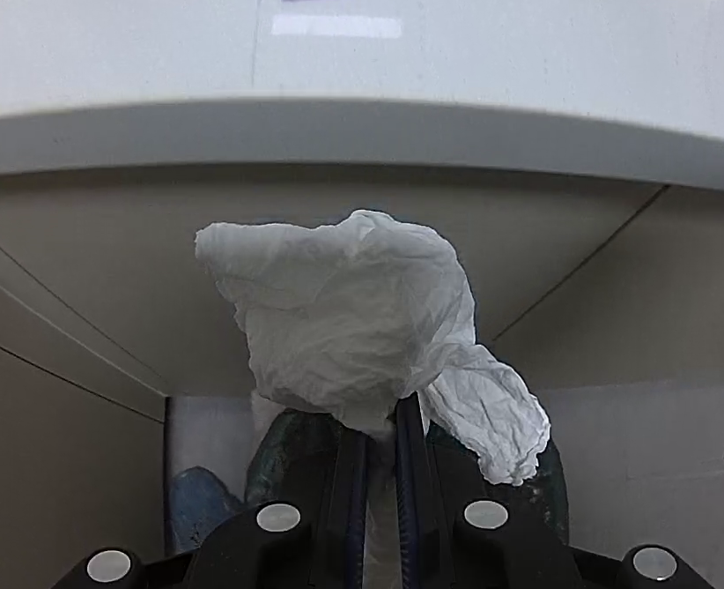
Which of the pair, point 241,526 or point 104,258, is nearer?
point 241,526

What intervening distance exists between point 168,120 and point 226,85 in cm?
2.3

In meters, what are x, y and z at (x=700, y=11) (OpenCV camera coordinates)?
(0.168, -0.140, 0.204)

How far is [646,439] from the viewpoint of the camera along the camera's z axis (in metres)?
0.948

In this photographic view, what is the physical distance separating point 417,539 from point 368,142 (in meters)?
0.140

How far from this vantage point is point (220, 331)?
473 millimetres

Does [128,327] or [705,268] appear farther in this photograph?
[128,327]

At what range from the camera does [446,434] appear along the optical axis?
0.429ft

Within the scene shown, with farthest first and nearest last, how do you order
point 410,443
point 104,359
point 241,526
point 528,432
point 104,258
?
1. point 104,359
2. point 104,258
3. point 528,432
4. point 410,443
5. point 241,526

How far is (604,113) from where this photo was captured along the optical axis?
171 mm

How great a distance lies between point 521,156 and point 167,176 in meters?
0.151

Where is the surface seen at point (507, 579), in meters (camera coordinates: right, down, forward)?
(0.019, 0.037, 0.062)

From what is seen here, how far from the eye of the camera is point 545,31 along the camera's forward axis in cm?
18.2

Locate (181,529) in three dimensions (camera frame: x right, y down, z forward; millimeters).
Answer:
(-299, 387, 801)

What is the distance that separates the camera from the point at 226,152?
0.603 feet

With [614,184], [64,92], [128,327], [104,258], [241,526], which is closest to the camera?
[241,526]

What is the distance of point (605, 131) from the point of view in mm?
176

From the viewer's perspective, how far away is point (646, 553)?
6.4 cm

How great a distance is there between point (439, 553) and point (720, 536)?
1.183m

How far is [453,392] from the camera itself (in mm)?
127

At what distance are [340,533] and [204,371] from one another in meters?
0.593

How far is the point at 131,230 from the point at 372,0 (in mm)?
179

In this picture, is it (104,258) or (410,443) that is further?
(104,258)
